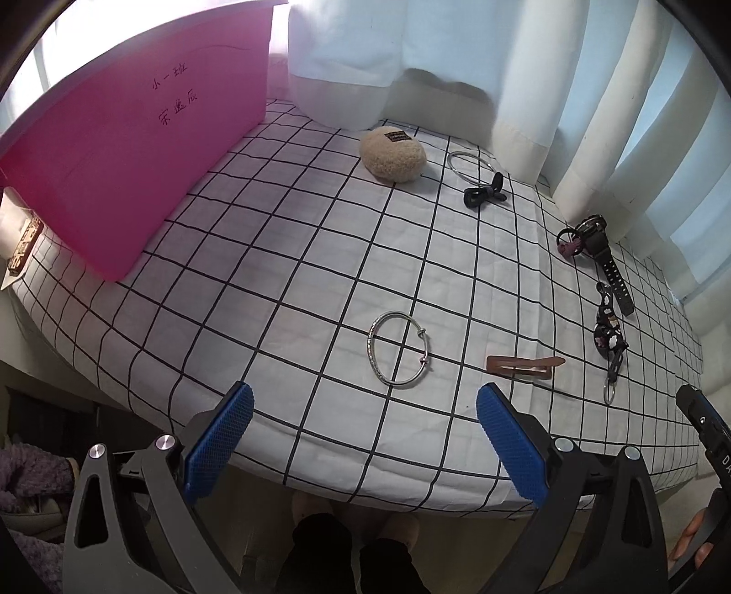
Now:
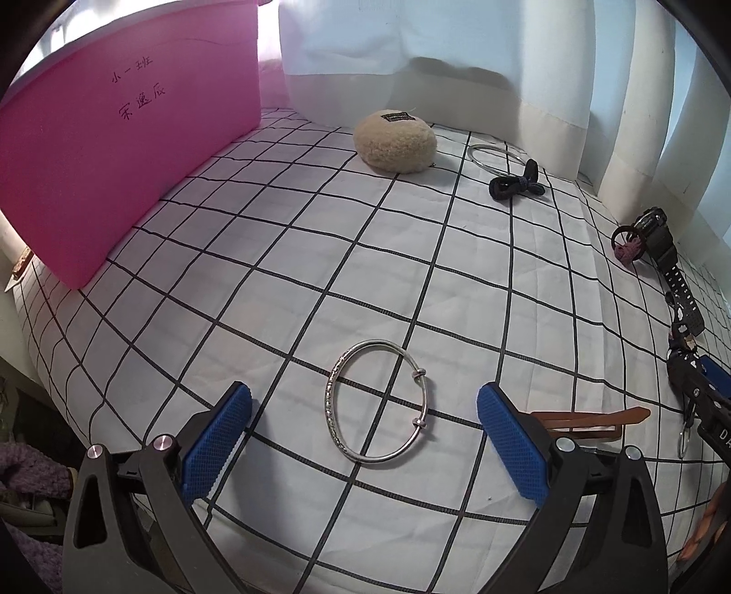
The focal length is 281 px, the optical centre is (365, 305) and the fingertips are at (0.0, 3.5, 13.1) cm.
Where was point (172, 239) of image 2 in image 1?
[215, 234]
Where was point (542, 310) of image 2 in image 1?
[496, 292]
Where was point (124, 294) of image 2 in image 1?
[179, 284]
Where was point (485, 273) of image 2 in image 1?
[459, 266]
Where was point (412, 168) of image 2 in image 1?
[407, 180]
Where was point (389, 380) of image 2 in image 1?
[403, 336]
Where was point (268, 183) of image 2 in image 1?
[291, 186]
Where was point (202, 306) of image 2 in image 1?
[264, 291]
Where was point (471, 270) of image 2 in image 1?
[450, 264]
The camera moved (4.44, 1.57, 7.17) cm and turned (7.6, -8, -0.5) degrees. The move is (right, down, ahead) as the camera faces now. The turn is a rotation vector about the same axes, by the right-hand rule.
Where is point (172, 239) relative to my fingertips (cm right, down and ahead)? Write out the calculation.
In image 1: (215, 234)
Lens distortion: too large to triangulate
Depth by eye ≈ 17.2 cm
Right of the camera ≈ -14.6 cm
Down from the camera ≈ -5.0 cm
Offset = (right, down, depth) - fingertips = (-14.6, -5.0, 17.2) - (0.0, 3.5, 13.1) = (-14.6, -8.5, 4.1) cm
Between the fingers? no
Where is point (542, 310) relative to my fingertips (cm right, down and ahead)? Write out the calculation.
In image 1: (496, 292)
Lens distortion: too large to triangulate
Depth by eye ≈ 13.9 cm
Right of the camera ≈ 10.2 cm
Down from the camera ≈ 0.3 cm
Offset = (right, down, depth) - fingertips = (10.2, 0.3, 13.9) - (0.0, 3.5, 13.1) = (10.2, -3.2, 0.8) cm
Between the fingers? no
